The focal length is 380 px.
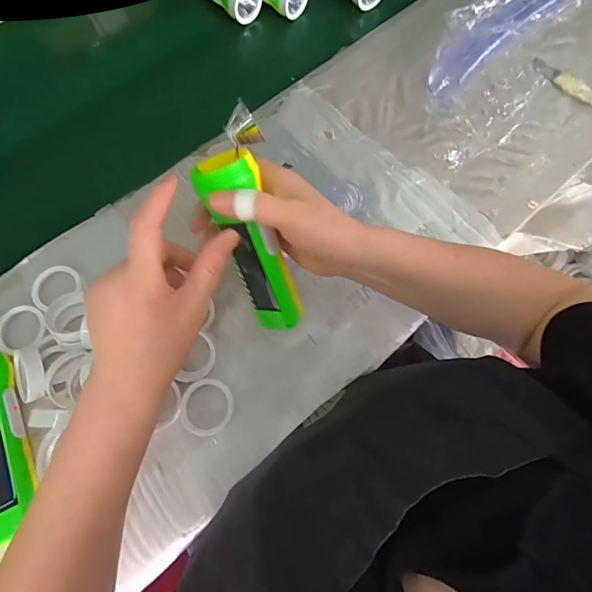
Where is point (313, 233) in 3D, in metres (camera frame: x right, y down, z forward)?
(0.012, -0.047, 0.275)

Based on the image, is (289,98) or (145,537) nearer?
(145,537)

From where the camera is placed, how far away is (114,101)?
524 mm

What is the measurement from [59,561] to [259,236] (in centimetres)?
23.7

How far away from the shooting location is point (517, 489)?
0.649ft

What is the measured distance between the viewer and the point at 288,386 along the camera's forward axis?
39.6cm

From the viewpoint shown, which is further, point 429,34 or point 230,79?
point 230,79

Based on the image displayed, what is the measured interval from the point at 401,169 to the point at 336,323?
21.0cm

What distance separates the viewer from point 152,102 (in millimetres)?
540

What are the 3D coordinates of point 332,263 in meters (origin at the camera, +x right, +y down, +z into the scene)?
(0.029, -0.028, 0.310)

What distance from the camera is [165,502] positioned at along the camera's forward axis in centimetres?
36.5

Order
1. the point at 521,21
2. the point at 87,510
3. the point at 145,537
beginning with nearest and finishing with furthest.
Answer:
the point at 87,510, the point at 145,537, the point at 521,21

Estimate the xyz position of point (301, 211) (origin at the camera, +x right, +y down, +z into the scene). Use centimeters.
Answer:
(0.3, -6.2, 27.0)

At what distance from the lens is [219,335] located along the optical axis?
407 millimetres

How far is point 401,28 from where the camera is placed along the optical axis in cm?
48.0

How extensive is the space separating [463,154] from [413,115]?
0.261 ft

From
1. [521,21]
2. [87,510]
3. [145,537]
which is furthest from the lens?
[521,21]

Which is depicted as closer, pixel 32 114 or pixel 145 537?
pixel 145 537

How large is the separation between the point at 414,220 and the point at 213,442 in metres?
0.328

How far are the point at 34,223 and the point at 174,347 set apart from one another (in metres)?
0.439

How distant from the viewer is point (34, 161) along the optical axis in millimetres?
509

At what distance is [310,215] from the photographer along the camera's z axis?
0.272 meters

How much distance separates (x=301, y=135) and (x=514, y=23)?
11.05 inches
